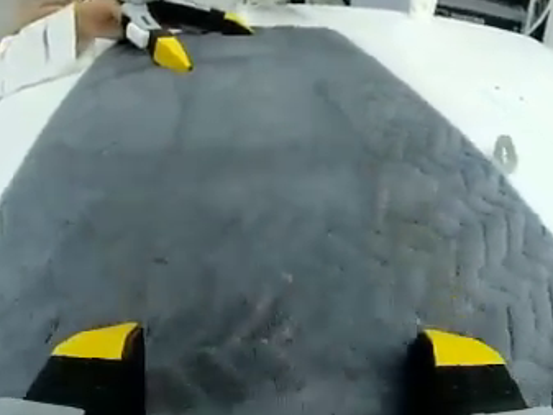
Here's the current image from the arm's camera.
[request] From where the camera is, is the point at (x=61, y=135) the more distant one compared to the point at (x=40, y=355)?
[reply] Yes
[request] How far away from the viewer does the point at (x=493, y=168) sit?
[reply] Approximately 21.2 centimeters
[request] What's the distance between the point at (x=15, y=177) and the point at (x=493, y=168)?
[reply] Approximately 33.5 centimeters
